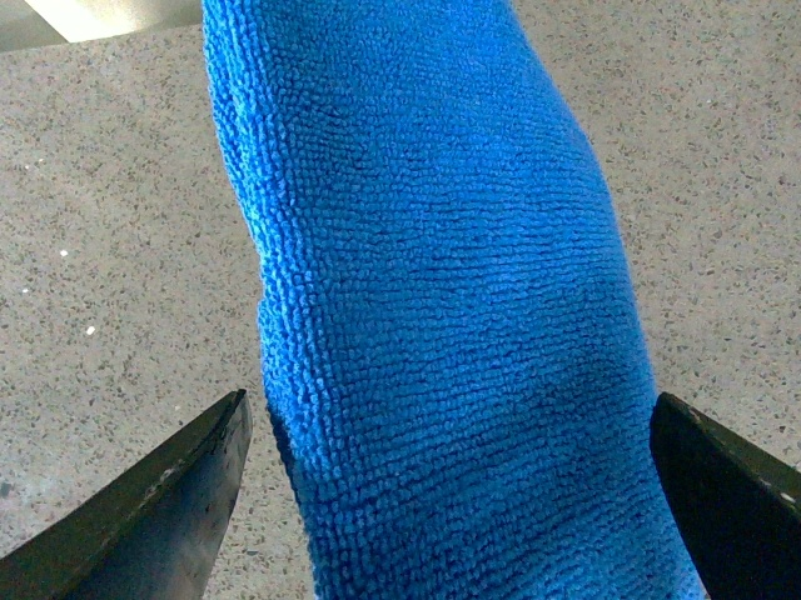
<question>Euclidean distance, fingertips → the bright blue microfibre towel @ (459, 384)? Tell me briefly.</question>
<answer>Around 0.4 inches to the bright blue microfibre towel.</answer>
